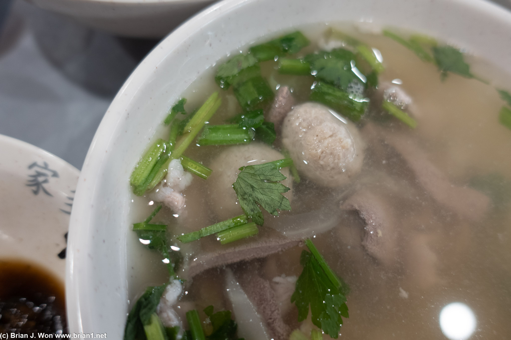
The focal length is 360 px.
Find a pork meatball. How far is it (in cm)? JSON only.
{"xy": [231, 172], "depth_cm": 13.3}
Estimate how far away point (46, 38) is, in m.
0.189
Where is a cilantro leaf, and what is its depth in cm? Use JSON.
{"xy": [261, 190], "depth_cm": 12.2}
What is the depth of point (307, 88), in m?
0.155
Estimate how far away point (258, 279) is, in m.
0.126
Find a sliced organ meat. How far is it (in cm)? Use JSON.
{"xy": [433, 176], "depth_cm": 14.5}
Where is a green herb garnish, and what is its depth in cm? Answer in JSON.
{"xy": [213, 229], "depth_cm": 12.7}
